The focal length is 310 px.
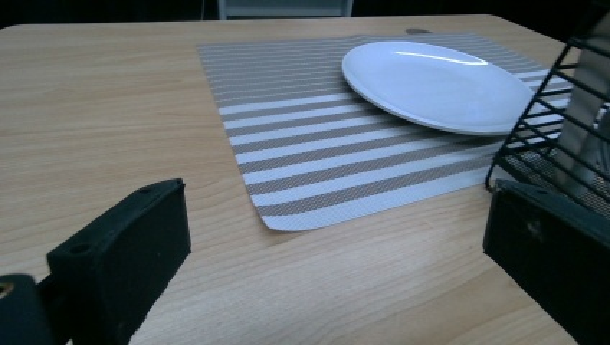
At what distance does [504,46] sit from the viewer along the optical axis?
0.49 m

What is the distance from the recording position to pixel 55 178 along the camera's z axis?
0.20m

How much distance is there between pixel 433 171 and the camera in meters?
0.24

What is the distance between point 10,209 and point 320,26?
16.83 inches

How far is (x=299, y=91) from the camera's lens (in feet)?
1.04

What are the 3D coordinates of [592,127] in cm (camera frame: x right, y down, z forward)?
(16.9, -2.7, 18.3)

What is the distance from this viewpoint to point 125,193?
0.649ft

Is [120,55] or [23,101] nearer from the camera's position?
[23,101]

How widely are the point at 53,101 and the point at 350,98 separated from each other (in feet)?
0.87

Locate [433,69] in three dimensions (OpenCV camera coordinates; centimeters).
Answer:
(15.6, -12.6, 37.8)

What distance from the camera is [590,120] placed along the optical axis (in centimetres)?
18.2

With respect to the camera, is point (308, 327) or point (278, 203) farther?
point (278, 203)

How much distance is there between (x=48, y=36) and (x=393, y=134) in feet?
1.32

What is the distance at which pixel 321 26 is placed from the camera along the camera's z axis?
474mm

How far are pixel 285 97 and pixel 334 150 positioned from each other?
89mm

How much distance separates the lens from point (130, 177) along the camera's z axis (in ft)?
0.68

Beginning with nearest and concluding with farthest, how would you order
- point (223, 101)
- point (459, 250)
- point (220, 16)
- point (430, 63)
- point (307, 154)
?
point (459, 250) < point (307, 154) < point (223, 101) < point (430, 63) < point (220, 16)

